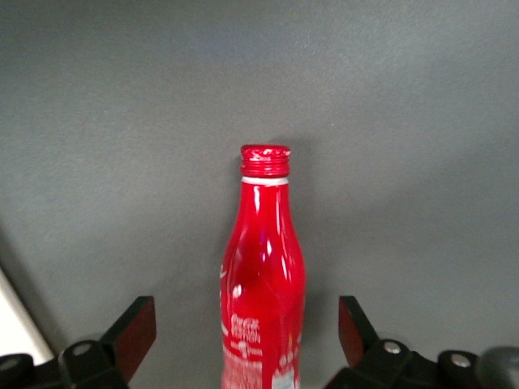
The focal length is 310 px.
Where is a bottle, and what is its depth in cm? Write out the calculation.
Pixel: (262, 271)
Opposite edges: (221, 267), (303, 267)
Size in pixels = 303 - 221 = 82 px
True size ≈ 4.7 cm
Distance = focal length × true size / size in pixels = 310 × 4.7 / 82 = 17.8 cm
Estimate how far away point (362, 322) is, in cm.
11.4
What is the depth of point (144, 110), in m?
0.191
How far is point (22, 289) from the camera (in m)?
0.210
